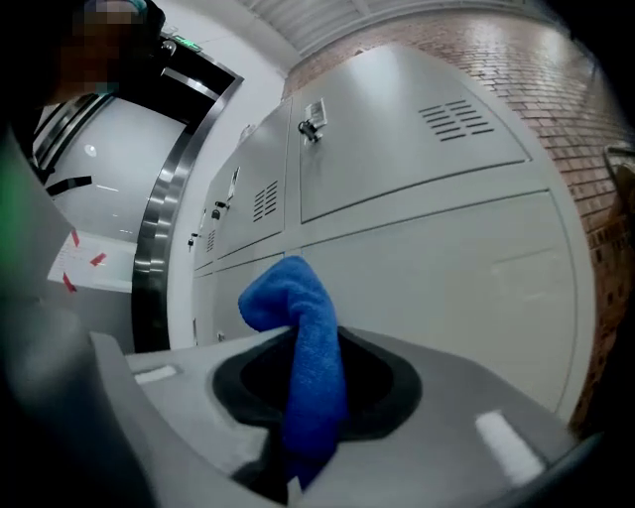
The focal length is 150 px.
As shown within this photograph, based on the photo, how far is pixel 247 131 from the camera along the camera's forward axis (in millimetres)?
492

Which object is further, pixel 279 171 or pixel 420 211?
pixel 279 171

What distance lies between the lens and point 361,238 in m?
0.141

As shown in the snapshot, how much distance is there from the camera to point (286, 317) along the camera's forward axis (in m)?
0.111

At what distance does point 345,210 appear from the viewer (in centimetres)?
15.5

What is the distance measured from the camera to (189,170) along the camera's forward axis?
0.556 m

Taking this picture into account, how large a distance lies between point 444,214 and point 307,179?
173mm

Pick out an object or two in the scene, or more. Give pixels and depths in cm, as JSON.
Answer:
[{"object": "cloth", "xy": [303, 346], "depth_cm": 8.5}, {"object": "doors", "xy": [428, 259], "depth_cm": 10.3}]

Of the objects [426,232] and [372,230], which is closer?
[426,232]

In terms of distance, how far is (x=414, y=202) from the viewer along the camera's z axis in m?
0.115

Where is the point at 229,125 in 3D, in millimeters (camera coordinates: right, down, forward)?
(-596, -856, 735)

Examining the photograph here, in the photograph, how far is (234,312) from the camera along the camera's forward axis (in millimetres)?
256

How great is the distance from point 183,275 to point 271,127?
2.119 ft

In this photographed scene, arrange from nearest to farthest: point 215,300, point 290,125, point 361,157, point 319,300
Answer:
1. point 319,300
2. point 361,157
3. point 290,125
4. point 215,300

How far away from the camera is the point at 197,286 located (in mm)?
440

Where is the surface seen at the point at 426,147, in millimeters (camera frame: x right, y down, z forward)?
(108, -106, 113)

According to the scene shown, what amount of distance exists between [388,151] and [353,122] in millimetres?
88

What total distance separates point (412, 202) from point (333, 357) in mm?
136
